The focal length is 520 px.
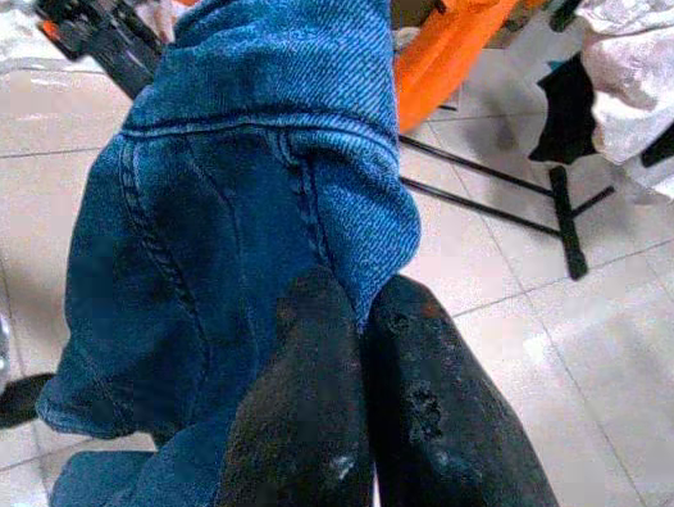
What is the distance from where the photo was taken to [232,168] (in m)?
0.12

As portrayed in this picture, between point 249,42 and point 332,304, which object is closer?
point 332,304

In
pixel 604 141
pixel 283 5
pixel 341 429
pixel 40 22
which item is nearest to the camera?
pixel 341 429

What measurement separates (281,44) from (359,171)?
3.1 centimetres

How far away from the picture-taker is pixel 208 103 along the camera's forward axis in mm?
117

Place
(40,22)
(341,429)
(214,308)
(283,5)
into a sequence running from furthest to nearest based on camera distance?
(40,22), (214,308), (283,5), (341,429)

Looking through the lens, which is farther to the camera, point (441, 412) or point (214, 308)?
point (214, 308)

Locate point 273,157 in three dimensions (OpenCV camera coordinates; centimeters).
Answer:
(-1.3, -1.9, 10.4)

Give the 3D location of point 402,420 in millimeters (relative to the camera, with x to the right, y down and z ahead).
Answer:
(8, 21, 65)

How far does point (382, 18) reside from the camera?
11.0 cm

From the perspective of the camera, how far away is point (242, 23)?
4.51 inches

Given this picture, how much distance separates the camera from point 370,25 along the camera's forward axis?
106 mm

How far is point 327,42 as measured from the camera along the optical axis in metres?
0.10

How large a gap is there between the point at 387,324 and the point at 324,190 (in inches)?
1.20

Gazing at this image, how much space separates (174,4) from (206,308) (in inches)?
45.07

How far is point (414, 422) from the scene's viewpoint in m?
0.06

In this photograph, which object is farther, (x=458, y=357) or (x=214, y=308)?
(x=214, y=308)

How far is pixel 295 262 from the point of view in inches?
4.16

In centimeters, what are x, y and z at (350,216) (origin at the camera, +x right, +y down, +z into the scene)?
(0.2, -0.7, 9.4)

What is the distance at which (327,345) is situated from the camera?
6.8cm

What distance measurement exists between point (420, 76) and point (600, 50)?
0.33 meters

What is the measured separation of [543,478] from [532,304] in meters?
1.28

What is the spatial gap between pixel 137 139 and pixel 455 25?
90.9 centimetres
